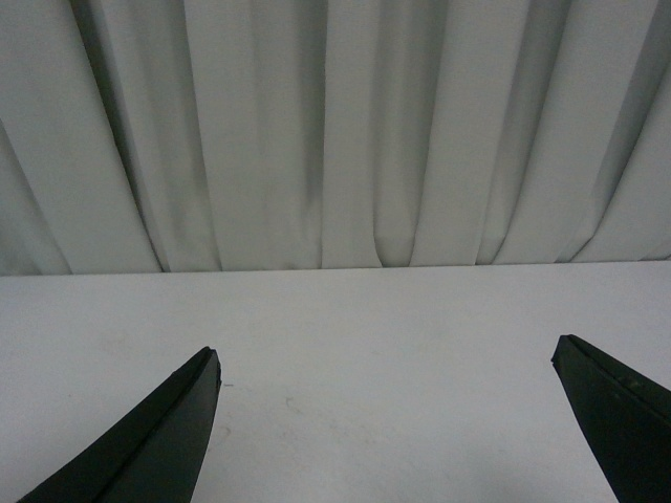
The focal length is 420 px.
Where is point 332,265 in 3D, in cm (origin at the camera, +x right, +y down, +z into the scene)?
(-0.4, 1.3, 60.7)

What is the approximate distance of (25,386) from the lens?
427mm

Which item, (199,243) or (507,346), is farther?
(199,243)

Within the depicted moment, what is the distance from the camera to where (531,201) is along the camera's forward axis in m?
0.54

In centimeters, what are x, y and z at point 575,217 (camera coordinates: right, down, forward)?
(32.0, -5.2, 55.4)

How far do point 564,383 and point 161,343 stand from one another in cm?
46.8

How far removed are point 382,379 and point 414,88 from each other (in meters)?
0.32

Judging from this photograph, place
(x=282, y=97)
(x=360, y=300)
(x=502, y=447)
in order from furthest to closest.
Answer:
(x=360, y=300)
(x=282, y=97)
(x=502, y=447)

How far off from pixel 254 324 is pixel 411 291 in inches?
8.39

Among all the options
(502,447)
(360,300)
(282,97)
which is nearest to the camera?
(502,447)

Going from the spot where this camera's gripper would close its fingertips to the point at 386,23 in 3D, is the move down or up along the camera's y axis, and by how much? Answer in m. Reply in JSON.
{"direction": "up", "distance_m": 0.258}

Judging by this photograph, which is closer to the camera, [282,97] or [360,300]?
[282,97]

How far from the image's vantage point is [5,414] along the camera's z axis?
1.305 ft

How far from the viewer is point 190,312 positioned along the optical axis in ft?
1.73

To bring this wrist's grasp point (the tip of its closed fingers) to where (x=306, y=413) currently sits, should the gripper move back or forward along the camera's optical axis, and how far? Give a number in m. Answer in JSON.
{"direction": "forward", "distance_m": 0.297}

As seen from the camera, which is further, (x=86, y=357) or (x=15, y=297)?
(x=15, y=297)

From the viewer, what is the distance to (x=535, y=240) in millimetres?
583

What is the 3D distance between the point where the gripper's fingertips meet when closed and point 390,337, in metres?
0.40

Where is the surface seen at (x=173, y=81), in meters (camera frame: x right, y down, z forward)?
(-0.176, -0.191, 0.450)

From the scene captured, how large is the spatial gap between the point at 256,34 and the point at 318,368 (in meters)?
0.35

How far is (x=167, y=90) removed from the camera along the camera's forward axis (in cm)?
45.4

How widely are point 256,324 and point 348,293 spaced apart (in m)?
0.13

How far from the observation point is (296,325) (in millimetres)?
510

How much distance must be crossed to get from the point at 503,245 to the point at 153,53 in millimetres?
498

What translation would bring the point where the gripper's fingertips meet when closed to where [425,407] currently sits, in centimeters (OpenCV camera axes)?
(7.9, 12.4, 30.5)

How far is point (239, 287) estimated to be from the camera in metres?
0.57

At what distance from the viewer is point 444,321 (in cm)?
51.7
